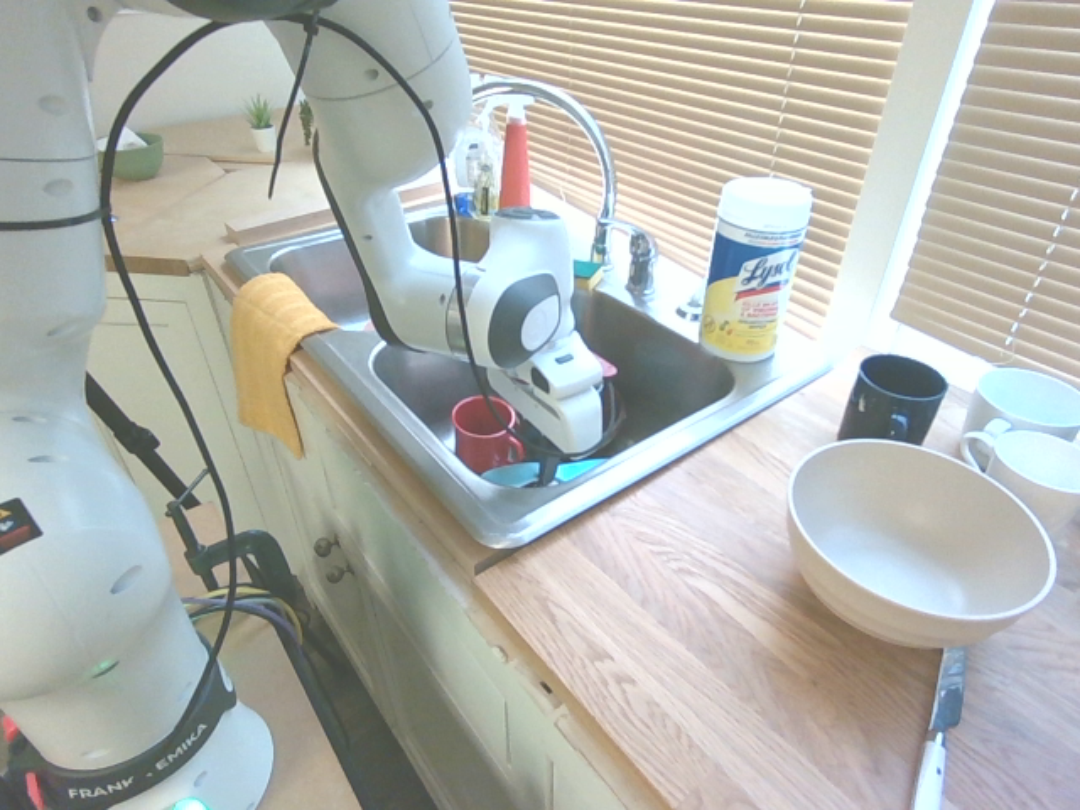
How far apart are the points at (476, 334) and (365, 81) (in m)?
0.242
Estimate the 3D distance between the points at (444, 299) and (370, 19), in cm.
26.2
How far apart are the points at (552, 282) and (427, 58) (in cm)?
26.1
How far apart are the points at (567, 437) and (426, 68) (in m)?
0.398
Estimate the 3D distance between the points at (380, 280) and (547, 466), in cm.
32.0
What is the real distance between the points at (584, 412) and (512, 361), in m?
0.121
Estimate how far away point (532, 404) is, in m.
0.767
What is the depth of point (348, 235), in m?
0.577
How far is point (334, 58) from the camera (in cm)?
38.9
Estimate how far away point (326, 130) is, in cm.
45.3
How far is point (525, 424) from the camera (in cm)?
82.2
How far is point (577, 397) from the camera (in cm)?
70.1
